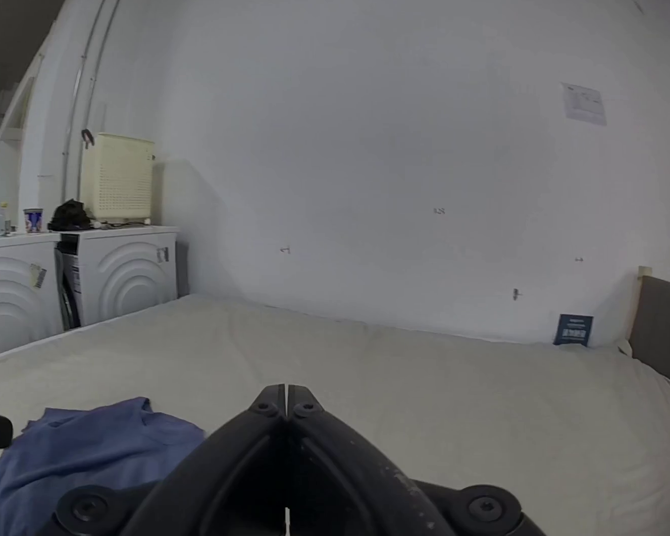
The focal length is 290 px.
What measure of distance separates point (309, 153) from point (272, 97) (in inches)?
14.07

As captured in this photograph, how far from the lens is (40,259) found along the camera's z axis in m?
0.633

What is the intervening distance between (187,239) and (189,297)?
0.426m

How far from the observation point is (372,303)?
45.60 inches

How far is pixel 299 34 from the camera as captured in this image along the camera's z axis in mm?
1083

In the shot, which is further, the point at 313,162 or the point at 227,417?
the point at 313,162

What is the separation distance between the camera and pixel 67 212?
3.009 ft

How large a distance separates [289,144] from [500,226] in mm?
940

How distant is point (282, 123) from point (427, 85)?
659 mm

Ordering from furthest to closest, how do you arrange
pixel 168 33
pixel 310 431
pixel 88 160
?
pixel 168 33 > pixel 88 160 > pixel 310 431

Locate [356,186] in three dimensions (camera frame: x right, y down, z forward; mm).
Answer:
(90, -325, 1124)

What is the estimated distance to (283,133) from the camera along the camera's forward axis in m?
1.190

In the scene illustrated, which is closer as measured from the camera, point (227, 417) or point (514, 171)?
point (227, 417)

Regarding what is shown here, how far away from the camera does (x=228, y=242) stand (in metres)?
1.362

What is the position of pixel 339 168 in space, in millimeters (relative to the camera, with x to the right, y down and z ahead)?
(24, -405, 1136)

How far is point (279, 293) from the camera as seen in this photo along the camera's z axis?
1296 millimetres

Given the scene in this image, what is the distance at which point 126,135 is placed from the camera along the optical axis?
1.543 metres

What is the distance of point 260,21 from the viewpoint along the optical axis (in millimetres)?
1127

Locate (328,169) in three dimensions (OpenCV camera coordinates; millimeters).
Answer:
(-20, -410, 1151)

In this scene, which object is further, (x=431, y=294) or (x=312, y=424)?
(x=431, y=294)

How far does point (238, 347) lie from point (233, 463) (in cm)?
78.4

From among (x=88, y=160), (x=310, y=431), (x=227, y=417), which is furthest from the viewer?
(x=88, y=160)

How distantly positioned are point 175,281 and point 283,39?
137.5 cm
